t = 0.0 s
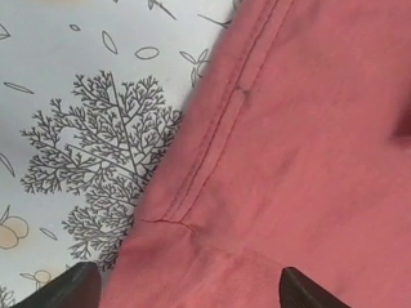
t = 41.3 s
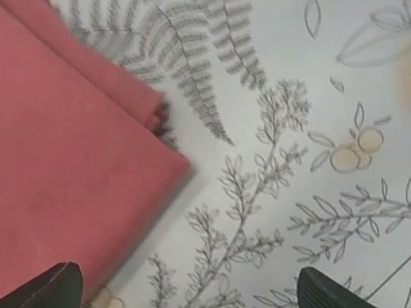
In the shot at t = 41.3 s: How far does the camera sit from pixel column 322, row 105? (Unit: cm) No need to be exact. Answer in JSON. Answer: {"value_cm": 18}
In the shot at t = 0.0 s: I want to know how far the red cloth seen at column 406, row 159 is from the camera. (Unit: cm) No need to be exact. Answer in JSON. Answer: {"value_cm": 20}
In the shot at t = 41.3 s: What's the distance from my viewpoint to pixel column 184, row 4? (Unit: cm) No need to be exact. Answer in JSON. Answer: {"value_cm": 19}
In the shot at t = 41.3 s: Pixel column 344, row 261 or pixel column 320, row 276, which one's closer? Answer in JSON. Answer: {"value": "pixel column 320, row 276"}
